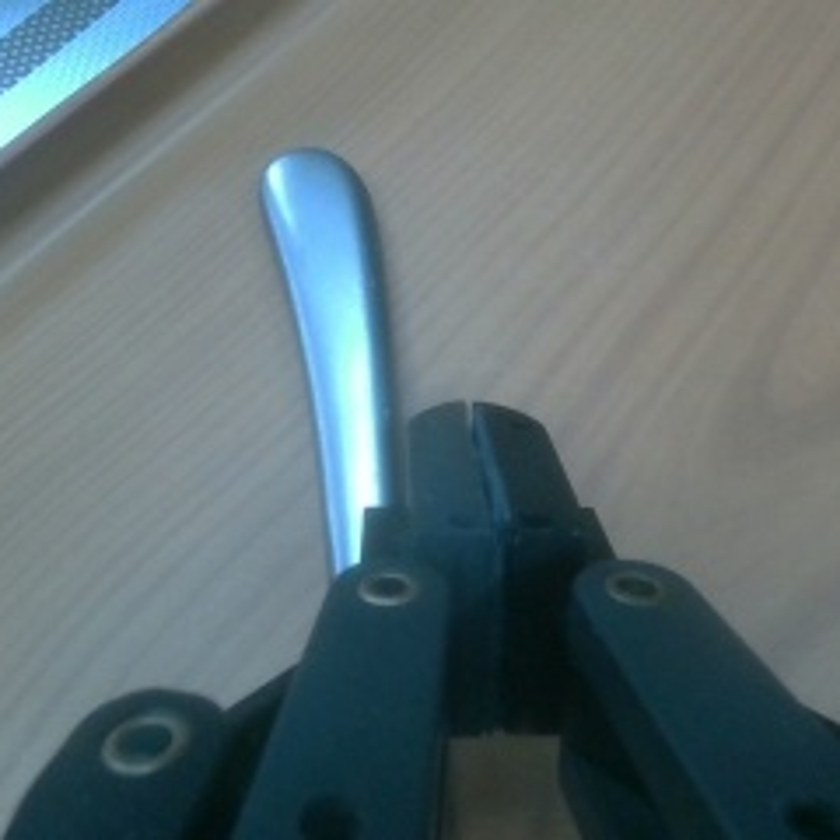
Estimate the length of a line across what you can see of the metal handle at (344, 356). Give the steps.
Actual span ≈ 1.3 cm
Endpoints: (304, 364), (387, 348)
Span in the image = √((387 − 304)² + (364 − 348)²) = 85 px
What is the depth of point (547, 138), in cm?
14.0
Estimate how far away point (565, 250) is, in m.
0.13
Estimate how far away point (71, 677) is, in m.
0.11
